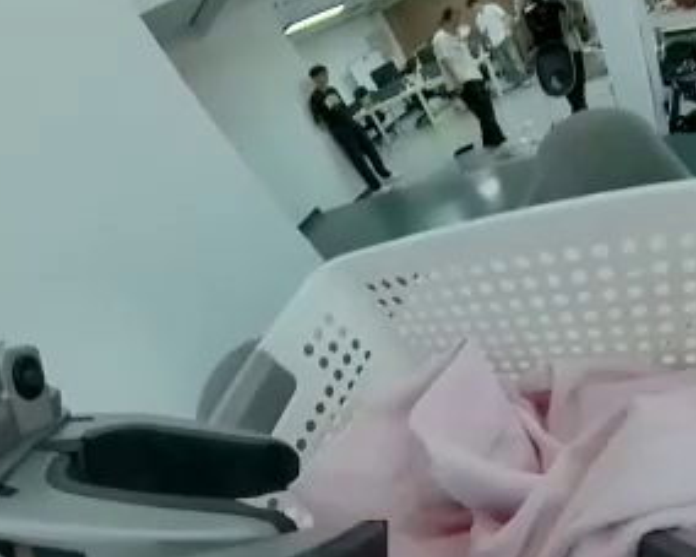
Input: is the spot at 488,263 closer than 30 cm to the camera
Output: Yes.
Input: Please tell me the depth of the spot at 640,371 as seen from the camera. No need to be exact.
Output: About 19 cm.
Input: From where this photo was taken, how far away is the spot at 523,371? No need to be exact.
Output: About 27 cm.
